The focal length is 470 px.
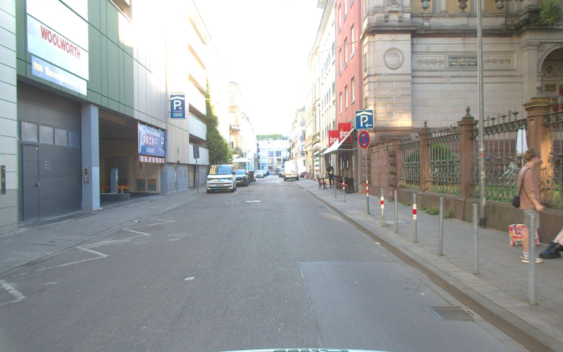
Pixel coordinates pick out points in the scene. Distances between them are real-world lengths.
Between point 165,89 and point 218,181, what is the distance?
6.72 m

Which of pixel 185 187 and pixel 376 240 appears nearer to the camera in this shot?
pixel 376 240

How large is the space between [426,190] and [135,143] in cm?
2086

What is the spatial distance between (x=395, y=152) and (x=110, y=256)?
13116 mm

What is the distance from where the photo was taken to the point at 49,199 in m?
15.5

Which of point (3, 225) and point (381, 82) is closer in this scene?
point (3, 225)

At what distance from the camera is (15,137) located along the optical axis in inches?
480

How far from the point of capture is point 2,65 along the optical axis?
1166 cm

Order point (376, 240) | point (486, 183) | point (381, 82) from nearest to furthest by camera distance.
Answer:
point (376, 240) → point (486, 183) → point (381, 82)

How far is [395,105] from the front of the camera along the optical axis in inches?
955

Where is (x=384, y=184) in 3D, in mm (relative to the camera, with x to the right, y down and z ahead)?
(4437, 505, 21260)

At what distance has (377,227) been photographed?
39.0 ft

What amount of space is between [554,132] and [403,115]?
15642mm

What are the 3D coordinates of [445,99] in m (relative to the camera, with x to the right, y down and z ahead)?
(8.43, -3.71, 25.02)

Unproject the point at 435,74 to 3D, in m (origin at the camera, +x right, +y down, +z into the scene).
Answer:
(7.89, -4.94, 24.96)

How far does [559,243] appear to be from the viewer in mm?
7327

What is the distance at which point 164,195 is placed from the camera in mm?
28222

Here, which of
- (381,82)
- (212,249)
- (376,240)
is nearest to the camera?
(212,249)

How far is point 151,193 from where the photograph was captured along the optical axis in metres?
28.4

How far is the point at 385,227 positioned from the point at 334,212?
5.14 meters

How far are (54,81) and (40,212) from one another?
397 cm

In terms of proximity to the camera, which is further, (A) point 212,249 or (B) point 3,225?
(B) point 3,225

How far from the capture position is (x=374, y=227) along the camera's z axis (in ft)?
38.9
